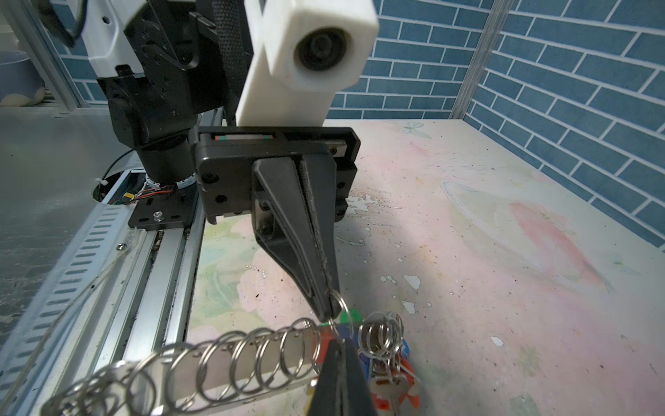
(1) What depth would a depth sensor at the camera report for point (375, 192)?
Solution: It's 415 mm away.
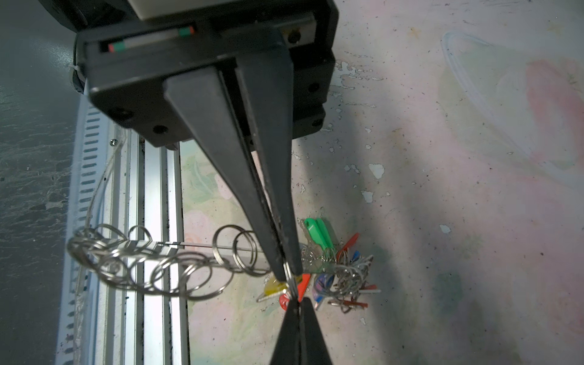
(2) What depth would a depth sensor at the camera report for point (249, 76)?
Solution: It's 73 mm away.
